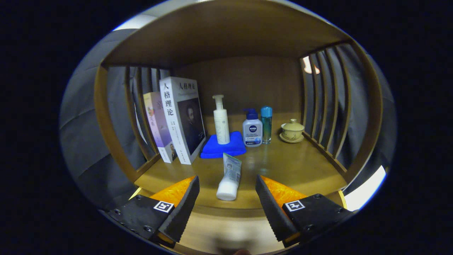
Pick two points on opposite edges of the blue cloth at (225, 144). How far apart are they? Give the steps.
Physical size ~ 12.4 cm
Edge pixels: (202, 149), (243, 142)
Apparent size = sqrt((243 - 202)**2 + (149 - 142)**2) = 42 px
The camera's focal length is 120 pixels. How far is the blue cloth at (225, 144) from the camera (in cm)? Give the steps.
Distance = focal length * physical size / apparent size = 120 * 12.4 / 42 = 35.4 cm
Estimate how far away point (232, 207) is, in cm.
16.5
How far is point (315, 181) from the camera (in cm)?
17.7
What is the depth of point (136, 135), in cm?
25.1
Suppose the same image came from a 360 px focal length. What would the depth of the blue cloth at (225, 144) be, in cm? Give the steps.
Distance = focal length * physical size / apparent size = 360 * 12.4 / 42 = 106.3 cm
